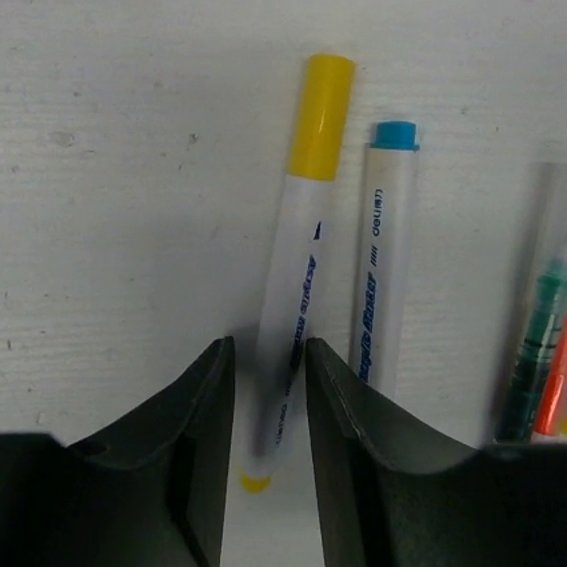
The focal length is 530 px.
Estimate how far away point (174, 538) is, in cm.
6.2
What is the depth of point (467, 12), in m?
0.134
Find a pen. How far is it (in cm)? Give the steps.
Pixel: (294, 266)
Opposite edges: (253, 492), (332, 55)
Size in pixels = √((332 - 253)² + (492 - 55)²) = 444 px
Actual size ≈ 12.8 cm
Distance from the camera = focal length · actual size / size in pixels = 530 · 12.8 / 444 = 15.3 cm
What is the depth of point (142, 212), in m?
0.141
